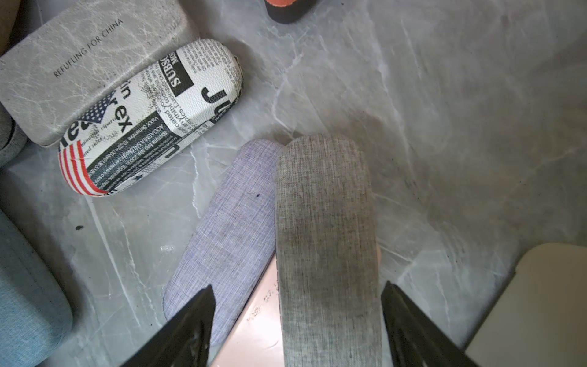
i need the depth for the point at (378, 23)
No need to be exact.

18cm from the camera.

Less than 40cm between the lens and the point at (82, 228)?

yes

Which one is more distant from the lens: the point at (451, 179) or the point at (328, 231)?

The farther one is the point at (451, 179).

